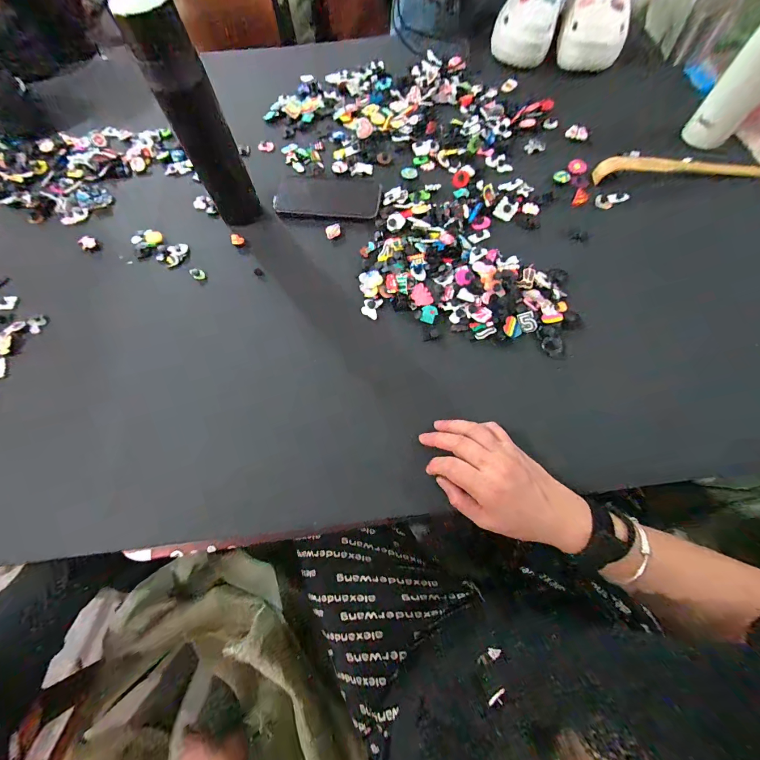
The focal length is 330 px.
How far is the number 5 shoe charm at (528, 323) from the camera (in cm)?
42.4
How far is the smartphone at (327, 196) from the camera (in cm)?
52.5
